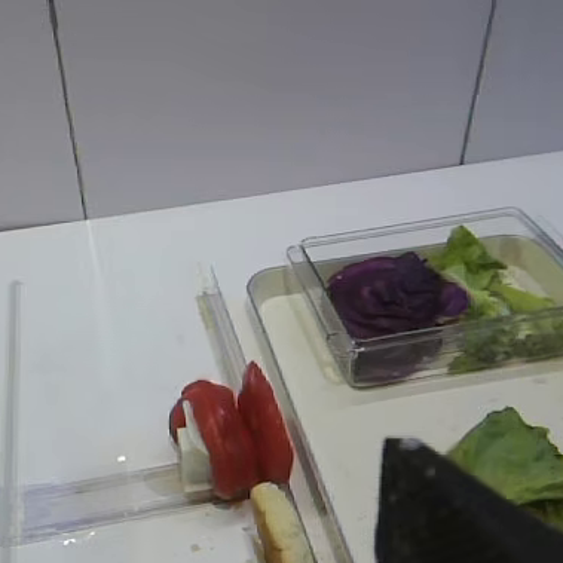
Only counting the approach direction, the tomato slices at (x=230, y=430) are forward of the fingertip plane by 28 centimetres.
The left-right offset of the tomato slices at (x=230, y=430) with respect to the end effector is 4 centimetres to the right.
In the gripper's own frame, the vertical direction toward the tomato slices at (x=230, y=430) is down.
